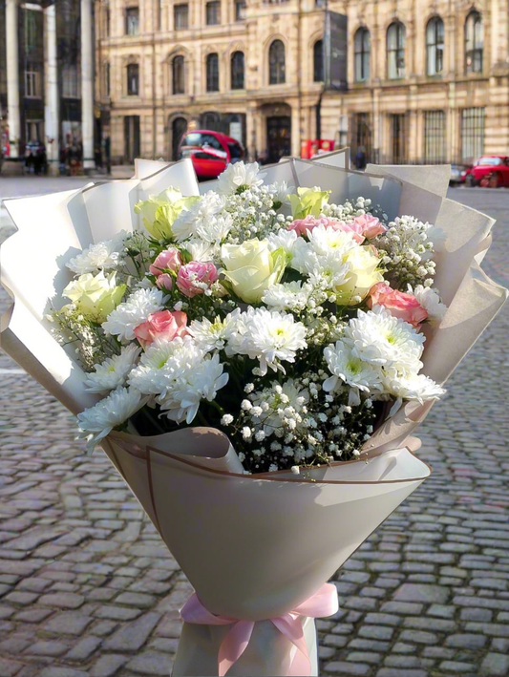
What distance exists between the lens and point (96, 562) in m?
3.77

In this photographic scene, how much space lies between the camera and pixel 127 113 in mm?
57844

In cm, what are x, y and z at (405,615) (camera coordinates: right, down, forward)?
(51, 94, 333)

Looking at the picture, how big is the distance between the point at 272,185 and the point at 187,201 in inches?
8.0

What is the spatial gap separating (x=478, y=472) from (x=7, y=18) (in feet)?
160

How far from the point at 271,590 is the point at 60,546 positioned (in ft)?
7.87

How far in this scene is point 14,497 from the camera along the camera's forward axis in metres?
4.51

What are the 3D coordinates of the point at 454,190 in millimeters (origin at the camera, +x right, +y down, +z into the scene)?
(6121, -4539, 30250)

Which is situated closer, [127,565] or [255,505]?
[255,505]

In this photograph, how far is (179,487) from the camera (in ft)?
5.08

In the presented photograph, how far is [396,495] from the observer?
1616 mm

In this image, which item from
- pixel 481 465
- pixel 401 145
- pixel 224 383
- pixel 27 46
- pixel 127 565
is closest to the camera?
pixel 224 383

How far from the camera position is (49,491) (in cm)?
459

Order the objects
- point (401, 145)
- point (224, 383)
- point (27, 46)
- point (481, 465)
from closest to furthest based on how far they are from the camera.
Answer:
point (224, 383) < point (481, 465) < point (401, 145) < point (27, 46)

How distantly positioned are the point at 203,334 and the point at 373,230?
0.45m

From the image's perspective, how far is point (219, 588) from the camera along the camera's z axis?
1.71 metres

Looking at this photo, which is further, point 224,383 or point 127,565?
point 127,565

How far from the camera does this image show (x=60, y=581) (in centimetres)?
361

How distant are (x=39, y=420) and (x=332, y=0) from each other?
4497 centimetres

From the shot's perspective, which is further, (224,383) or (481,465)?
(481,465)

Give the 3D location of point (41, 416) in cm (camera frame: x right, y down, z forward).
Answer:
(-129, 47, 596)

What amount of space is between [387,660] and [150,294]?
1.83 m

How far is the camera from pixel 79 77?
5631 cm
